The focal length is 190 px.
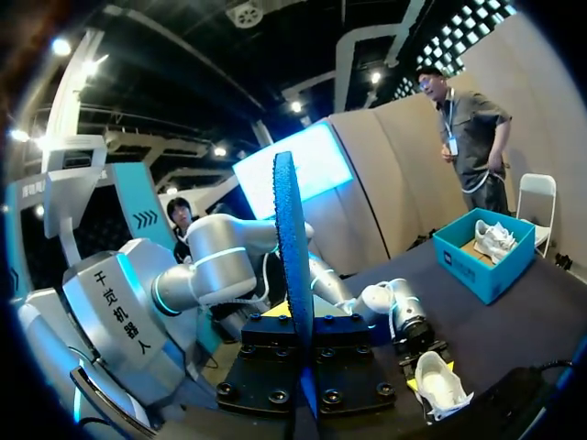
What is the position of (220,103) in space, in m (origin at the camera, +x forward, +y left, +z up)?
(3.419, 1.953, 2.776)

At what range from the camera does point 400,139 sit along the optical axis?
2.002 meters

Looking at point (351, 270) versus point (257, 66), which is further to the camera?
point (257, 66)

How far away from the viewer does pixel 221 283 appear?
0.347 meters

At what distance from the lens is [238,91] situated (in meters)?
3.348

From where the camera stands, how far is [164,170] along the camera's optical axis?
4021 millimetres

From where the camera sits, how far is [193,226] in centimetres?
36.3

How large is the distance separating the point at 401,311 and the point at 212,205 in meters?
2.660

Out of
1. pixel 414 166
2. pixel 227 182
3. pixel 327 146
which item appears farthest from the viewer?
pixel 227 182

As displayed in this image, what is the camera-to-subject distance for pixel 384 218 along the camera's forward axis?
6.534 feet

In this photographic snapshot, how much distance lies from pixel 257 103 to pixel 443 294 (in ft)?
16.902

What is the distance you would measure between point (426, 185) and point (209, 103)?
440.6 centimetres

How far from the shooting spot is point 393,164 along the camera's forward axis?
80.66 inches

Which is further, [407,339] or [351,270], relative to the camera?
[351,270]

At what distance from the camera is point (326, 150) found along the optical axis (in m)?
1.772

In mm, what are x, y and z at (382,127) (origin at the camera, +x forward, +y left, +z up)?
(2022, -934, 1198)

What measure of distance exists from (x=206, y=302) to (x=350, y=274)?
2.174 meters

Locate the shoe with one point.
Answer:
(439, 385)

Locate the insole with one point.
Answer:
(291, 266)
